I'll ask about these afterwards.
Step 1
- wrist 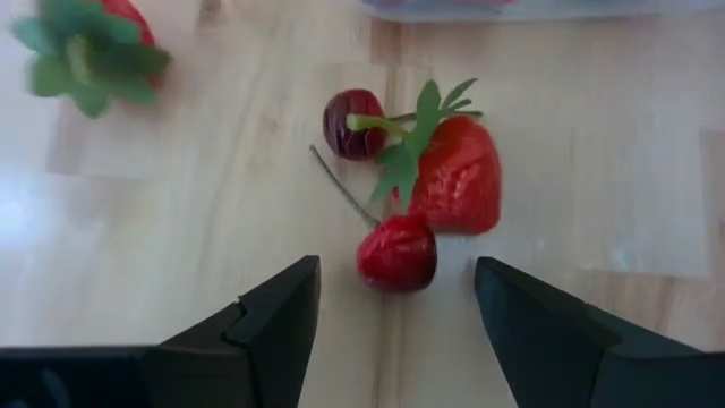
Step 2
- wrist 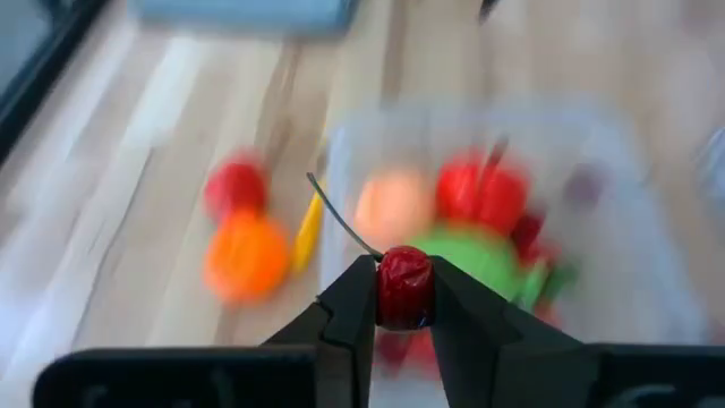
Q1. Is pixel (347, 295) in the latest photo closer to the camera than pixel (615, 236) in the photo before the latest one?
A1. Yes

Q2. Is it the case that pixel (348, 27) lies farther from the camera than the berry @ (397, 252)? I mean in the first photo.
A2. Yes

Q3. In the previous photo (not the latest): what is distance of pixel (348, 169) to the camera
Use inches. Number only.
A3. 4.8

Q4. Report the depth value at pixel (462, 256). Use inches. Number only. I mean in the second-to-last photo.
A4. 4.5

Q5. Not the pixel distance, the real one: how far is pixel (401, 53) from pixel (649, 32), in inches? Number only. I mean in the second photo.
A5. 9.0

